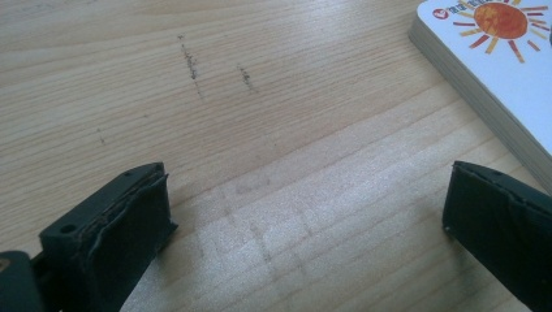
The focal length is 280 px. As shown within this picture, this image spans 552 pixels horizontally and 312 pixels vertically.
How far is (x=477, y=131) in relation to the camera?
112 mm

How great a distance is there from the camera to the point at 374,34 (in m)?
0.14

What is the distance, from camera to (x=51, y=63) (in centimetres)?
13.1

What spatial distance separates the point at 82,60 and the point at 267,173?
0.10 metres

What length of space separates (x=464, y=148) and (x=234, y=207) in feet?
0.30

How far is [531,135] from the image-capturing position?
9.9cm

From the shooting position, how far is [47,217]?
0.325 ft

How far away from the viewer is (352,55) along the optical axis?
5.16 inches

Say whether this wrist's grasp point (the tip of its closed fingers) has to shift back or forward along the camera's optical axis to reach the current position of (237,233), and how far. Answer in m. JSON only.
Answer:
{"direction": "back", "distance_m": 0.018}

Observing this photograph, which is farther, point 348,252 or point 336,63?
point 336,63

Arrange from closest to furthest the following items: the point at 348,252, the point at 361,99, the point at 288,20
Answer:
the point at 348,252 < the point at 361,99 < the point at 288,20

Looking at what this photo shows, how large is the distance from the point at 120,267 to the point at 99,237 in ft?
0.04

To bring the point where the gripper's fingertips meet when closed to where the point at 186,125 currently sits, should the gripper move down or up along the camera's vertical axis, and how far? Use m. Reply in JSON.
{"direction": "up", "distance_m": 0.020}

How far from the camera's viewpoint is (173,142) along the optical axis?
112mm

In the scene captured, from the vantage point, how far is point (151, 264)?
0.09 meters

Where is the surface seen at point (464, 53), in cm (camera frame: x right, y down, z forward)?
(7.7, -4.2, 11.5)

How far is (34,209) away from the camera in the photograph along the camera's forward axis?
0.10m

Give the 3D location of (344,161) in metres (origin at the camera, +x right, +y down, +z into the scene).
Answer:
(0.026, 0.002, 0.107)

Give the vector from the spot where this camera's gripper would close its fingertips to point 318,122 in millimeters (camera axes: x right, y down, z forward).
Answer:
(7, -21, 1)

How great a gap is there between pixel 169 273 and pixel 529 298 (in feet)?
0.31

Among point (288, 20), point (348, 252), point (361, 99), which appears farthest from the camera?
point (288, 20)

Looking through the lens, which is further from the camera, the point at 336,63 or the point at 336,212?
the point at 336,63

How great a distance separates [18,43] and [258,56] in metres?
0.12

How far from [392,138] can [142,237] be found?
0.09m

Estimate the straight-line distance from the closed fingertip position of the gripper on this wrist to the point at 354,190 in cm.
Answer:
2.2

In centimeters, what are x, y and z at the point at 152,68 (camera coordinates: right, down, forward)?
(-5.7, -4.0, 12.9)
